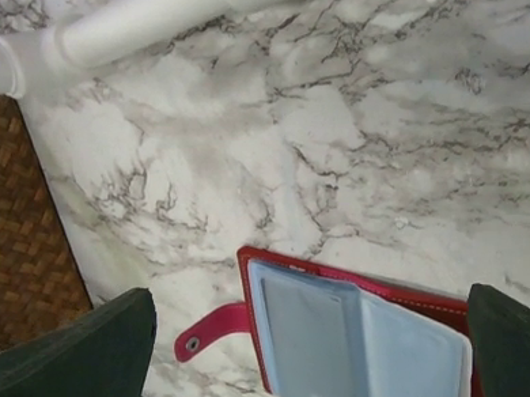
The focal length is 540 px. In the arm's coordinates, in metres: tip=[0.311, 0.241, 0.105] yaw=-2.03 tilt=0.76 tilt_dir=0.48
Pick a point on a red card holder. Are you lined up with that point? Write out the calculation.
Red card holder: pixel (233, 318)
Spot straight below the gripper: (450, 197)
Error right in the image ≈ -0.129 m
Error up in the image ≈ -0.109 m
Image right, in the arm's axes = (cos(yaw), sin(yaw)) = (cos(-2.03), sin(-2.03)) = (-0.443, -0.896)
Image up, in the arm's axes = (-sin(yaw), cos(yaw)) = (0.896, -0.443)
Move = error right × image right + error up × image up = -0.129 × (-0.443, -0.896) + (-0.109) × (0.896, -0.443) = (-0.041, 0.164) m
Target = tip + move = (0.311, 0.241) + (-0.041, 0.164) = (0.270, 0.405) m
Length of the move = √((-0.041)² + 0.164²) = 0.169 m
Lined up (within 0.02 m)? 0.169 ≥ 0.02, so no
